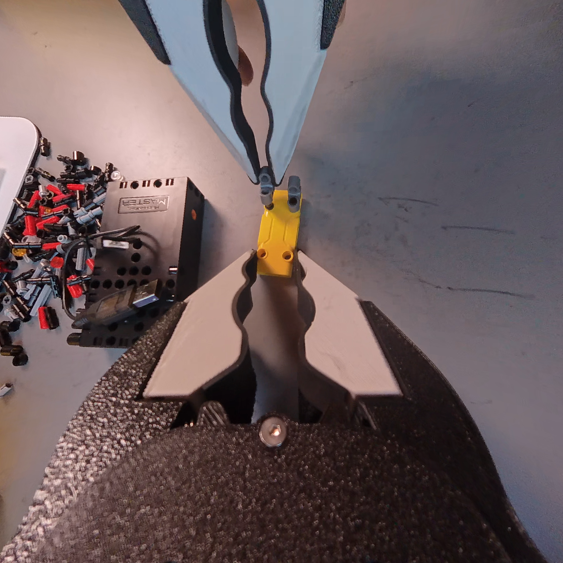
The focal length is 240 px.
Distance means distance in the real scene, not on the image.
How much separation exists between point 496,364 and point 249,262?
0.141 meters

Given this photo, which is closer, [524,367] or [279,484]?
[279,484]

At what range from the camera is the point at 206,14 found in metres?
0.084

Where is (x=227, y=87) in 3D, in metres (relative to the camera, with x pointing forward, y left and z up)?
(0.101, 0.023, 0.082)

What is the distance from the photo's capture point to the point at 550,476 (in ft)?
0.380

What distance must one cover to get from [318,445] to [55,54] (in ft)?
1.236

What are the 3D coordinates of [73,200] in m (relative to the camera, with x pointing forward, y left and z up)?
(0.186, 0.162, 0.063)

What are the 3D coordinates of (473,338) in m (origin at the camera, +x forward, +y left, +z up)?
(0.132, -0.105, -0.031)

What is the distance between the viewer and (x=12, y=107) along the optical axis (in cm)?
21.9

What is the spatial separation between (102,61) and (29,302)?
0.718ft

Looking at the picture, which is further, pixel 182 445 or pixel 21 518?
pixel 21 518

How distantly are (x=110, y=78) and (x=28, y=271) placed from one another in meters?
0.178

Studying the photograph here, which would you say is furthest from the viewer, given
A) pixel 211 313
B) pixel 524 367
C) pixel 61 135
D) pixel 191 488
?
pixel 61 135

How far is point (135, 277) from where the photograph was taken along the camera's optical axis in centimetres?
14.0

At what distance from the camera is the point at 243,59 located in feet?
0.440

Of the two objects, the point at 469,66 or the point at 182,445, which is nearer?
the point at 182,445

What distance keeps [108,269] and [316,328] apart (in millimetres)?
133

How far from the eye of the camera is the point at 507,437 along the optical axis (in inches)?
4.77

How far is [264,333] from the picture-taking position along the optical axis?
14.9 cm

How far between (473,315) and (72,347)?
25.3 centimetres

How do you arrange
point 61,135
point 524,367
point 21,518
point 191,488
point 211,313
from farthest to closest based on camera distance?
point 61,135
point 21,518
point 524,367
point 211,313
point 191,488

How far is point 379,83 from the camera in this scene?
171mm

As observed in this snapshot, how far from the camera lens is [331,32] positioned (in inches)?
3.34
